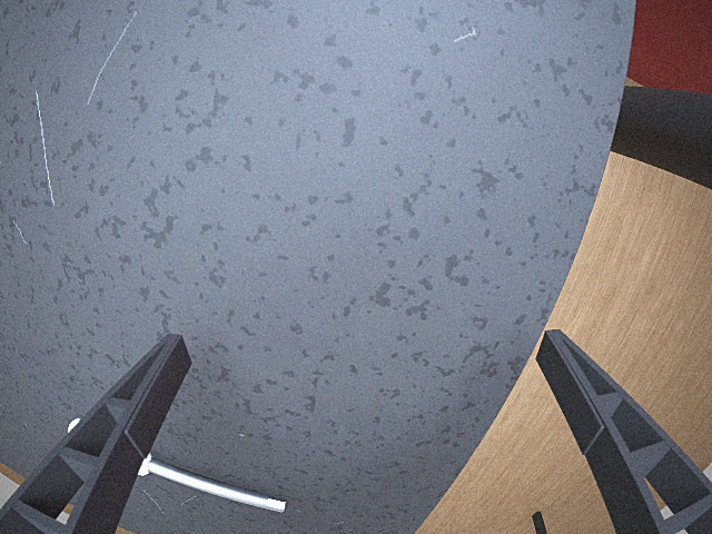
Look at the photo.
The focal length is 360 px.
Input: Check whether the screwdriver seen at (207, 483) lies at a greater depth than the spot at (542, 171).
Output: Yes
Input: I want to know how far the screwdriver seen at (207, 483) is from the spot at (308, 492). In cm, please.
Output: 5.6 centimetres
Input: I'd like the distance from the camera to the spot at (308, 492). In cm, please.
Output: 17.3 centimetres
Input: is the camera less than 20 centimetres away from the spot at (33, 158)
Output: Yes
